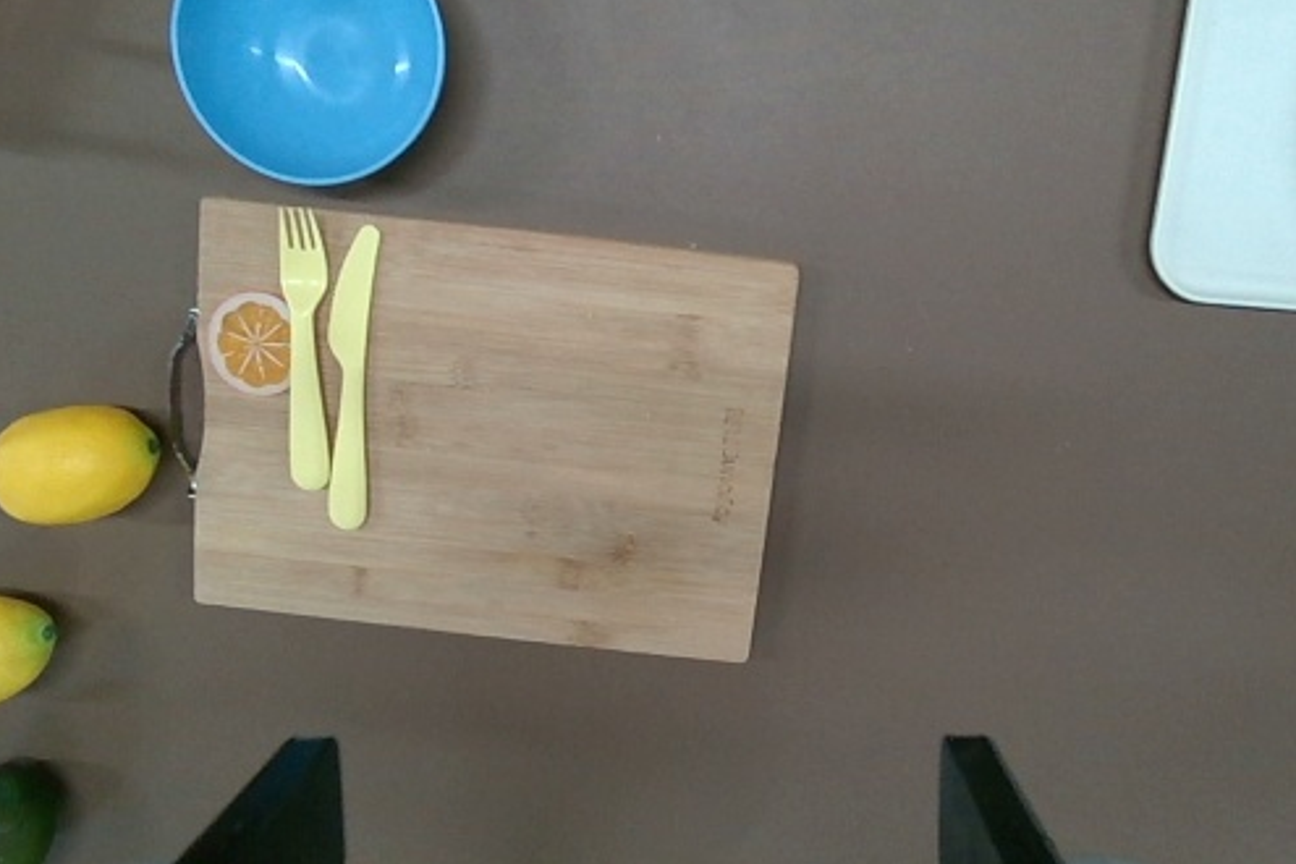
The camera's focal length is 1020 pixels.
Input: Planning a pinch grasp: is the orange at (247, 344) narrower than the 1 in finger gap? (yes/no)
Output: no
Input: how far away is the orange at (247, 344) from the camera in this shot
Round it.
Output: 22 in
